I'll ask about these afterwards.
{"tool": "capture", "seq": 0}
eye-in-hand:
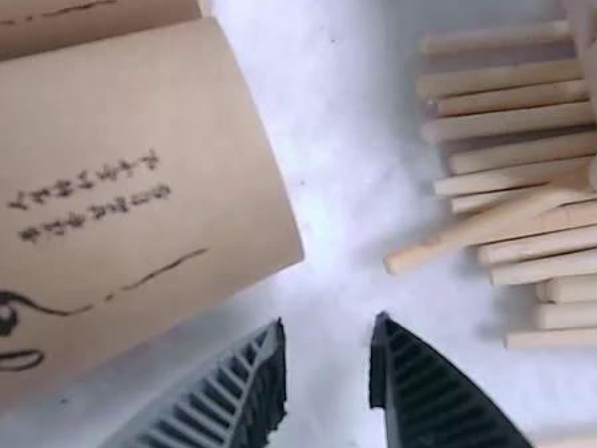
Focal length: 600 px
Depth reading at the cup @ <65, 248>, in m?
~0.103 m

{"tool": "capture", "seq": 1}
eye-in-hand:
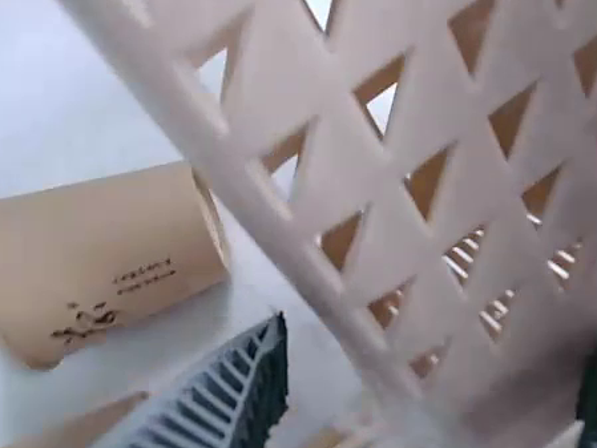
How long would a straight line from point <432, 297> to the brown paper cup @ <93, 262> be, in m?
~0.171 m

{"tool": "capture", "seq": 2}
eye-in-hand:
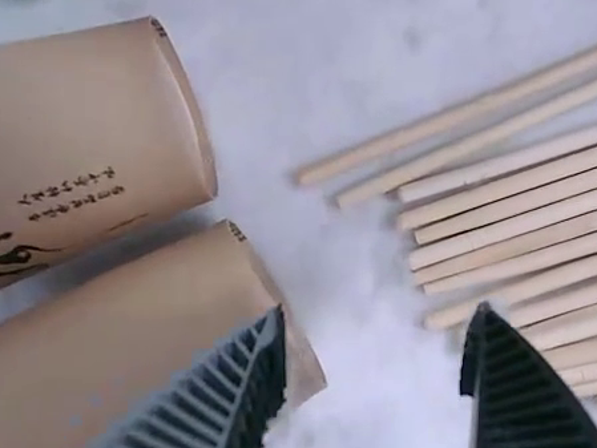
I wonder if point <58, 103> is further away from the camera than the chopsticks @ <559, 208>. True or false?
False

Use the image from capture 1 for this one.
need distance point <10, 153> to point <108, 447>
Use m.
~0.285 m

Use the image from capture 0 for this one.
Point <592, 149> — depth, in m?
~0.152 m

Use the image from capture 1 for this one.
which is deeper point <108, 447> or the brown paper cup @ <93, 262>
The brown paper cup @ <93, 262>

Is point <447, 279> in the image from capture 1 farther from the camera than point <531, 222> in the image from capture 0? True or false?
False

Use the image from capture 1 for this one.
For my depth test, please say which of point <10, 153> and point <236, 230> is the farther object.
Point <10, 153>

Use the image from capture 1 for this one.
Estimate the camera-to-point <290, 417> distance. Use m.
~0.257 m

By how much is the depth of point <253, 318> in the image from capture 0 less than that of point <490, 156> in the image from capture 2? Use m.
0.025 m

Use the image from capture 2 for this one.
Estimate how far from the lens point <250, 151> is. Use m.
~0.203 m

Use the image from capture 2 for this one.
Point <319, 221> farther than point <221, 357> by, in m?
~0.086 m

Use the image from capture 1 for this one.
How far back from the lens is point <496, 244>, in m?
~0.102 m

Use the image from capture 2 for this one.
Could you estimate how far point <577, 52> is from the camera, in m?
~0.181 m

